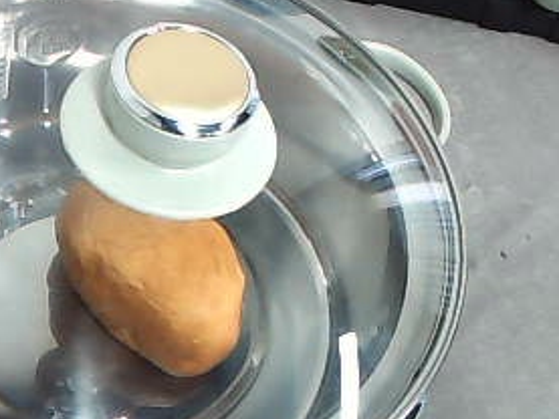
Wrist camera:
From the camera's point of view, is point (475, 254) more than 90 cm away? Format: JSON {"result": false}
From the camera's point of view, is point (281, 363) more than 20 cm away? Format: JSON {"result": true}
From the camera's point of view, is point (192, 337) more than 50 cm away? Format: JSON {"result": false}
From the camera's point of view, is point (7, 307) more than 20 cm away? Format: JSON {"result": true}
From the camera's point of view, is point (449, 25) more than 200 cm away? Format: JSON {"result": false}
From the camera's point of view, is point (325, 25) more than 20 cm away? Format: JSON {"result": true}
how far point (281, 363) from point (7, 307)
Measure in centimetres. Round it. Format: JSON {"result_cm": 12}
